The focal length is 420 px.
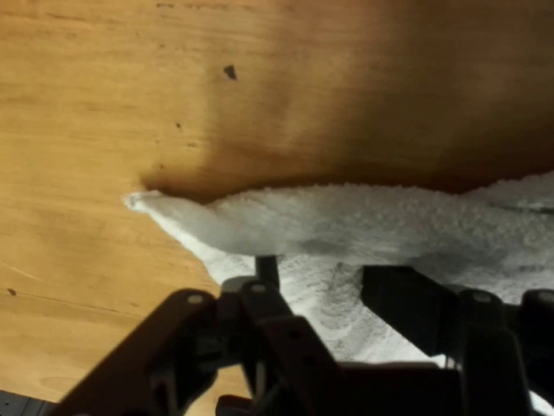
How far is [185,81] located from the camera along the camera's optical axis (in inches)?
5.20

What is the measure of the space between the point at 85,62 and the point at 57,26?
1.2 cm

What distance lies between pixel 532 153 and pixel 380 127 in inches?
1.73

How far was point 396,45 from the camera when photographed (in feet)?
0.38

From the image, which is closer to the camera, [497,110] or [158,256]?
[497,110]

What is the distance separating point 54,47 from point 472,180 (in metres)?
0.14

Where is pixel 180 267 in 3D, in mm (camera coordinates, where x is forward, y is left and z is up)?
(195, 45, -28)

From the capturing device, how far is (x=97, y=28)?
0.410ft

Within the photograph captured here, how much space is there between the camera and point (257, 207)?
0.15 metres

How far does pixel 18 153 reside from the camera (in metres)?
0.16

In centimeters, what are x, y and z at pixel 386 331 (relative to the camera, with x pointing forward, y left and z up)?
(17.5, -4.4, -5.0)

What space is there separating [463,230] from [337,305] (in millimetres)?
59

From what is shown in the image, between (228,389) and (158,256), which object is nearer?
(158,256)

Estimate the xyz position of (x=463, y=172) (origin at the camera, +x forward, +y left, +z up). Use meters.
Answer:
(0.138, -0.058, 0.011)

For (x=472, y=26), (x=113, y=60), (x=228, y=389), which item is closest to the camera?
(x=472, y=26)

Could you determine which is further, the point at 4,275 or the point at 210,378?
the point at 4,275

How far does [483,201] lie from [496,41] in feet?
0.15

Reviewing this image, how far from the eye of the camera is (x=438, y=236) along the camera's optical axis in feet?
0.44

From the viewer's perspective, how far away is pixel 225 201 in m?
0.15

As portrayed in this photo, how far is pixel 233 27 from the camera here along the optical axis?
0.389ft

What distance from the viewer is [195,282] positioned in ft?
0.66

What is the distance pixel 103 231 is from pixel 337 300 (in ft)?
0.35

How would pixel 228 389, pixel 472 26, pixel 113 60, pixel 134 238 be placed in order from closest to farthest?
pixel 472 26
pixel 113 60
pixel 134 238
pixel 228 389
